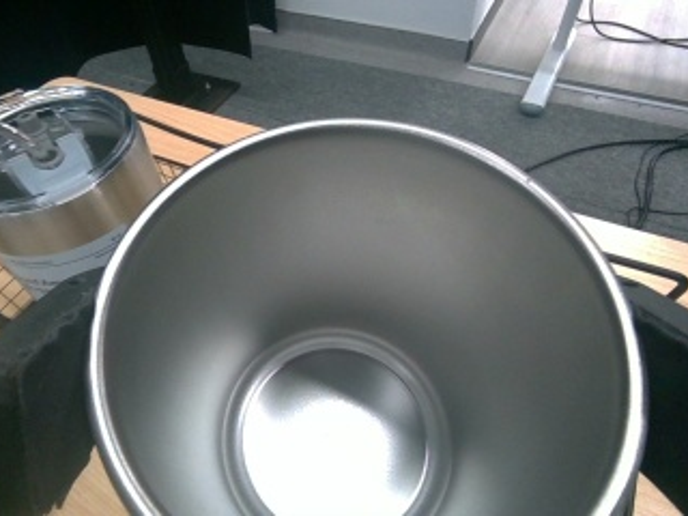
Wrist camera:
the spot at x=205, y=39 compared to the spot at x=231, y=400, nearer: the spot at x=231, y=400
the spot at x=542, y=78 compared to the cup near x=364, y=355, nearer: the cup near x=364, y=355
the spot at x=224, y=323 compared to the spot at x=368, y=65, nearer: the spot at x=224, y=323
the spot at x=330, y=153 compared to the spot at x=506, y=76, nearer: the spot at x=330, y=153
